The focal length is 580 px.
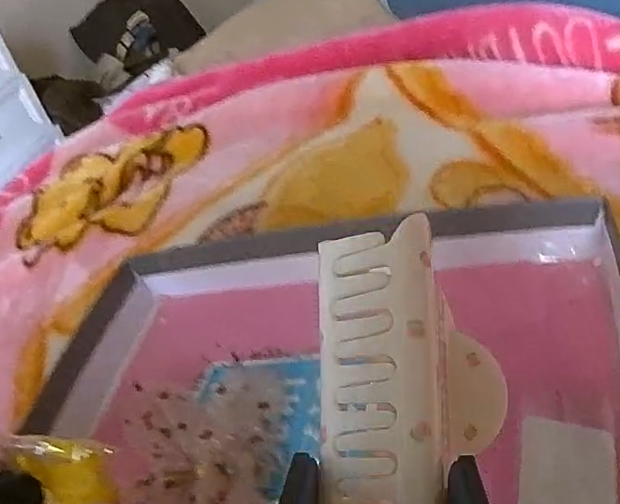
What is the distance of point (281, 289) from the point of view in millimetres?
347

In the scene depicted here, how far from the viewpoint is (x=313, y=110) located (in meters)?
0.529

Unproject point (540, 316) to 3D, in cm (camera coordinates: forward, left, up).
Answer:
(26.2, -11.2, -3.0)

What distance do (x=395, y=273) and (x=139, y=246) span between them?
1.260 feet

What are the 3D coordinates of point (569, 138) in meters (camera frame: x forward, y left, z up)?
(0.351, -0.170, 0.080)

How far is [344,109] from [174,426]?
13.71 inches

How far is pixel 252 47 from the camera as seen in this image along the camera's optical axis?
0.964m

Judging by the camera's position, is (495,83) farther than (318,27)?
No

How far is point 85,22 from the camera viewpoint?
6.713ft

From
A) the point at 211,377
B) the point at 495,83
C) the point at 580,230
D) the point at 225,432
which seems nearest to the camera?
the point at 225,432

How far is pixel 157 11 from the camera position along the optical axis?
2.069 metres

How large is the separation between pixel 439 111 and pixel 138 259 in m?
0.263

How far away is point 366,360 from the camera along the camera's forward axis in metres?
0.113

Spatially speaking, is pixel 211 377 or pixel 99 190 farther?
pixel 99 190

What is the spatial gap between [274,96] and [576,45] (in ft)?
0.956

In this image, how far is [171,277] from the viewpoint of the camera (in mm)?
378

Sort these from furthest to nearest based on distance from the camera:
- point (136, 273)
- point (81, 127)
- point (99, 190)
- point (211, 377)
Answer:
point (81, 127) → point (99, 190) → point (136, 273) → point (211, 377)

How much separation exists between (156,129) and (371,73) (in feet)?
0.880

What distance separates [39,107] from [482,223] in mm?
1552

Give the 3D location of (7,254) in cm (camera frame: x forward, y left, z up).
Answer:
(54.6, 32.0, 0.7)

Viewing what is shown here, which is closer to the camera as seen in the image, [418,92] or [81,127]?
[418,92]

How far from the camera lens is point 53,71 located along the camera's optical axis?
6.502 feet

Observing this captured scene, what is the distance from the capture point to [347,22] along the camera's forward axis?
2.895 ft
